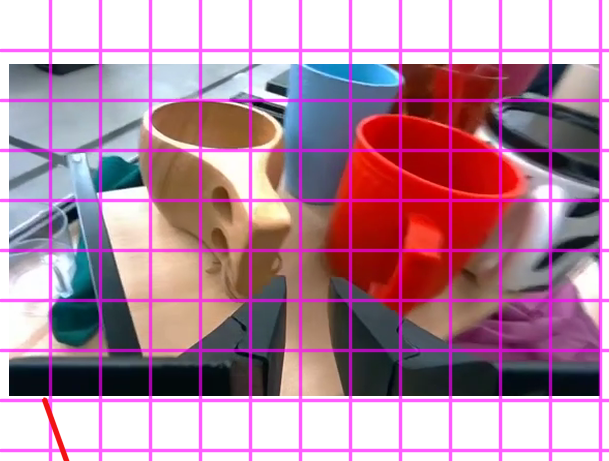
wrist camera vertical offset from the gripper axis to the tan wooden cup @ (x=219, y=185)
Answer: 2.1 cm up
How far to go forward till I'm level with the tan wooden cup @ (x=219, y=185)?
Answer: 6.8 cm
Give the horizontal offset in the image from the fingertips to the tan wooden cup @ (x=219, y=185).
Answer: 4.1 cm left
